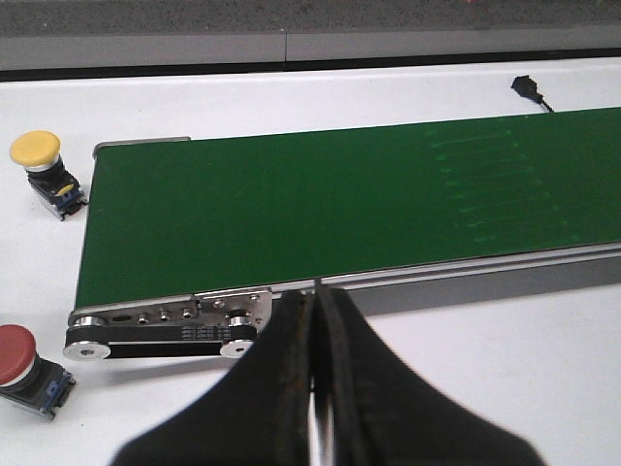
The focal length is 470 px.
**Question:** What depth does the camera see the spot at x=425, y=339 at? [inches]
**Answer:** about 15.1 in

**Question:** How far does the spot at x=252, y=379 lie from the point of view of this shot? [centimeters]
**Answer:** about 7.6 cm

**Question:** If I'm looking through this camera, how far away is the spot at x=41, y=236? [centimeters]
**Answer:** about 42.5 cm

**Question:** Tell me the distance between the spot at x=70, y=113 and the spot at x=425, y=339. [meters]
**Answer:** about 0.434 m

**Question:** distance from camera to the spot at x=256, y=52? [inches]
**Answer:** about 22.4 in

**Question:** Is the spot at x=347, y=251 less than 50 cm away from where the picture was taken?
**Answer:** yes

